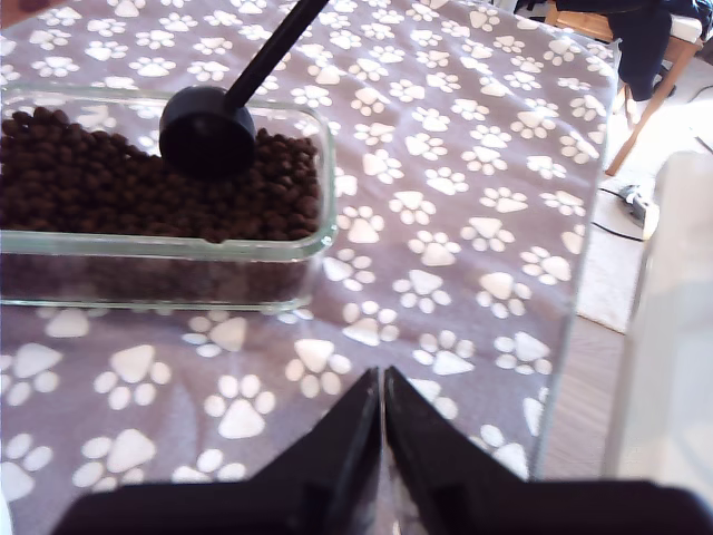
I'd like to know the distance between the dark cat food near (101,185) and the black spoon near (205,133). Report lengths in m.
0.076
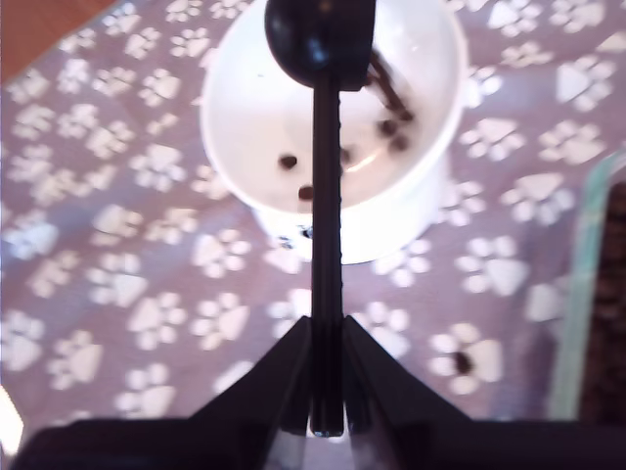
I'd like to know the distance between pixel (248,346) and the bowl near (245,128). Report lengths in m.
0.112
